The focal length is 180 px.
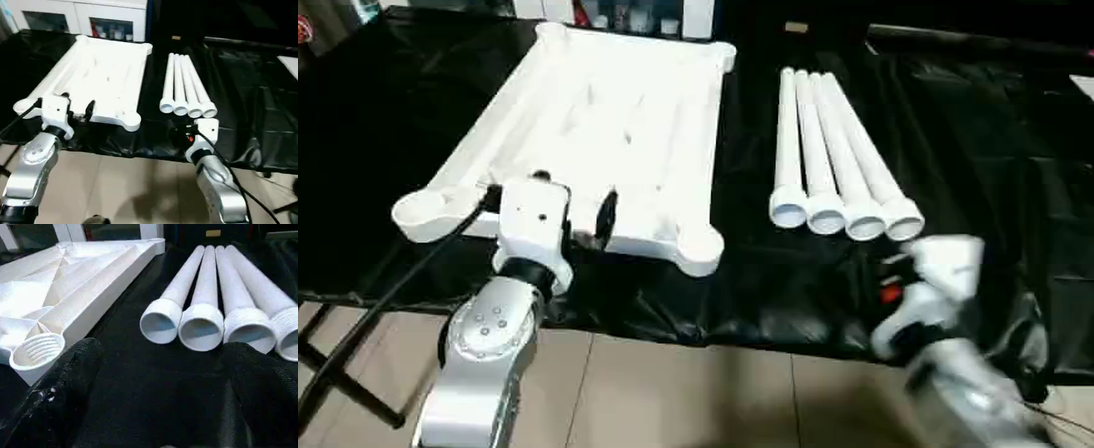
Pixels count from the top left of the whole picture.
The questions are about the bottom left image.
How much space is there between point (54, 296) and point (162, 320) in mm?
235

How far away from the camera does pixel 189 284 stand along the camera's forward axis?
0.310 metres

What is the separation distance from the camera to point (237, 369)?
80 millimetres

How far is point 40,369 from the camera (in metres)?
0.183

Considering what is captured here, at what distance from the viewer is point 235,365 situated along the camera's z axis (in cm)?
8.3

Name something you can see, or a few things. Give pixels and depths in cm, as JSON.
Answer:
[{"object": "threaded corner socket", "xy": [37, 351], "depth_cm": 20.2}]

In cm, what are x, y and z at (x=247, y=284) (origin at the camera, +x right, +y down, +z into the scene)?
(15.6, -8.4, 29.1)

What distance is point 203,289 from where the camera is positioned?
0.877 feet

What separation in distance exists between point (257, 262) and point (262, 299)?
0.819 feet

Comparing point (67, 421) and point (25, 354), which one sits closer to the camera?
point (67, 421)

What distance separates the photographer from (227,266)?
360mm

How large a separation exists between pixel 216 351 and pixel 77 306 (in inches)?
8.32

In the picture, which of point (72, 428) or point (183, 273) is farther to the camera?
point (183, 273)

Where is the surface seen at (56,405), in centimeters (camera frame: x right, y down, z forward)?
(-3.2, 2.4, 6.3)

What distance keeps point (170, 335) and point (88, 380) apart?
16.9cm

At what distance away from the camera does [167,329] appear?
250 mm

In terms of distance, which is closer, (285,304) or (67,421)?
(67,421)

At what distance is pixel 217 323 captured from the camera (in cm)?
20.7
